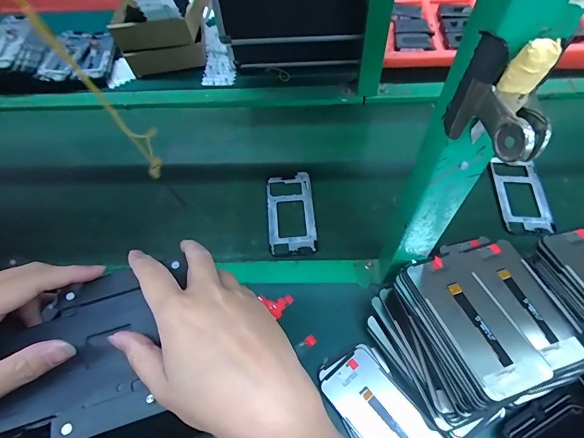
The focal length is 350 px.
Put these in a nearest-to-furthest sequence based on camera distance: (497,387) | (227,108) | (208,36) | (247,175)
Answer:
(497,387), (247,175), (227,108), (208,36)

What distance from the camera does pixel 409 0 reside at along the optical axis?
2.550 feet

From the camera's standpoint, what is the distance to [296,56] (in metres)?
0.74

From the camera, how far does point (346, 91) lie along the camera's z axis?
2.359 ft

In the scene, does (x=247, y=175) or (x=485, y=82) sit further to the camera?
(x=247, y=175)

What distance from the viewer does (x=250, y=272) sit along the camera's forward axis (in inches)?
20.37

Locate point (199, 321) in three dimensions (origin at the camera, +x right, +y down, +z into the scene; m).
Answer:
(-0.058, 0.063, 0.218)

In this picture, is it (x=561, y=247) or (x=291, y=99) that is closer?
(x=561, y=247)

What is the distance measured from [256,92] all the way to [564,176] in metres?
0.58

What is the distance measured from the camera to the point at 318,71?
74.9cm

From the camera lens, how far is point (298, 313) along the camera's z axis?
486mm

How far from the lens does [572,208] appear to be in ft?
1.83

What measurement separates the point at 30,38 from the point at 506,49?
93.2 cm

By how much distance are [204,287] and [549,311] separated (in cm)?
40.4

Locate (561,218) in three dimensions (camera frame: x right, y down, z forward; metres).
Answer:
(0.426, 0.000, 0.556)

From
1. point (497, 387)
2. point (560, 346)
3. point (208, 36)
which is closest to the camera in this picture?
point (497, 387)

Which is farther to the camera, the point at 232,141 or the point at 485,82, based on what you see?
the point at 232,141

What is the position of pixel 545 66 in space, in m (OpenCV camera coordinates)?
(0.134, -0.081, 0.186)

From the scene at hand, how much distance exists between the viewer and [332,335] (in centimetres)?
46.6

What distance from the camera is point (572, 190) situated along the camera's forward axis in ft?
1.87

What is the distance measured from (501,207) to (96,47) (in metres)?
0.88

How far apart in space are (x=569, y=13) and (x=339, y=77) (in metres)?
0.59

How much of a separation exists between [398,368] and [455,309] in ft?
0.34
